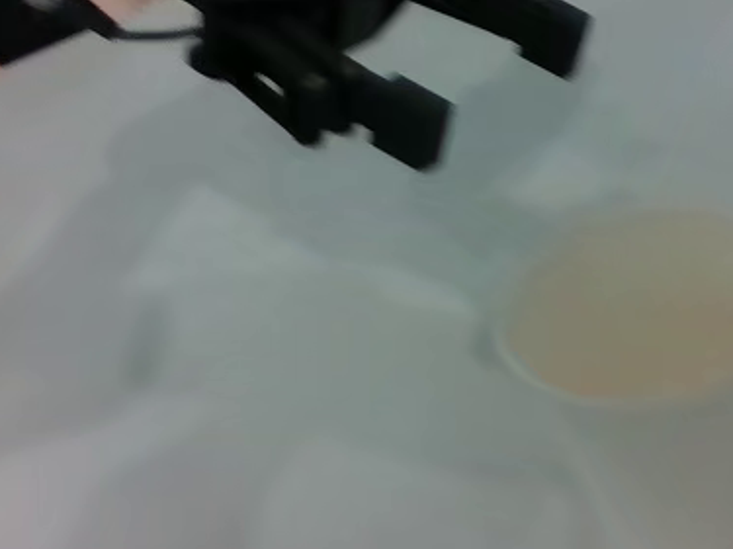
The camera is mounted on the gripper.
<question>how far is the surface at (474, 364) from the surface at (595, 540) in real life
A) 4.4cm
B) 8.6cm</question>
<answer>B) 8.6cm</answer>
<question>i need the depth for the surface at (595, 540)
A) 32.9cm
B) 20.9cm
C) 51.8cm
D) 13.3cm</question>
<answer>A) 32.9cm</answer>
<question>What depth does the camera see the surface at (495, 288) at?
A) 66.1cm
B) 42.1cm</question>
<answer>B) 42.1cm</answer>
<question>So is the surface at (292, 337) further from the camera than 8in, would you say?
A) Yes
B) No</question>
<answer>A) Yes</answer>
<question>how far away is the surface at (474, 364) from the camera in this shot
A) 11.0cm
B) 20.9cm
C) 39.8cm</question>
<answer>C) 39.8cm</answer>
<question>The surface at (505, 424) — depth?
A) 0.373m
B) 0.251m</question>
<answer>A) 0.373m</answer>
